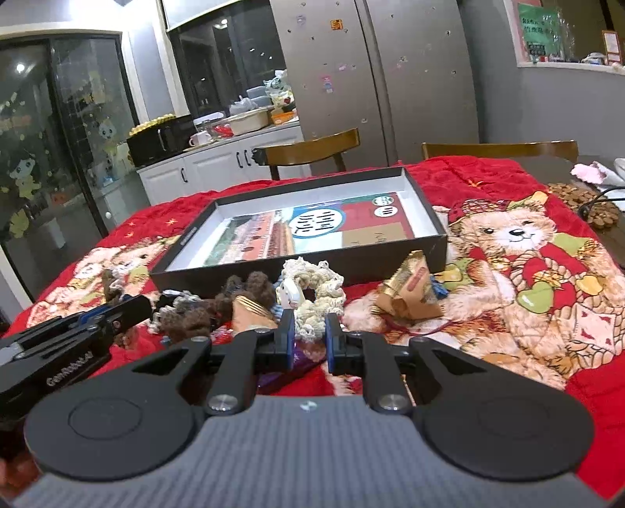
Checking: how far is point (301, 199) from my camera right now?

Looking through the camera, point (301, 199) is about 0.46 metres away.

Can you tell me whether point (243, 11) or point (450, 108) is closer to the camera?

Looking at point (243, 11) and point (450, 108), the camera sits closer to point (450, 108).

Do you think point (302, 272) or point (172, 110) is closer to the camera?

Depth-wise, of point (302, 272) and point (172, 110), the nearer is point (302, 272).

Tell which is farther away: point (481, 320) or point (173, 159).

Seen from the camera, of point (481, 320) and point (173, 159) the further one is point (173, 159).

So how far is point (301, 199) from point (173, 159)?

The real-world distance between point (301, 199) and point (173, 159) is approximately 1.81 metres.

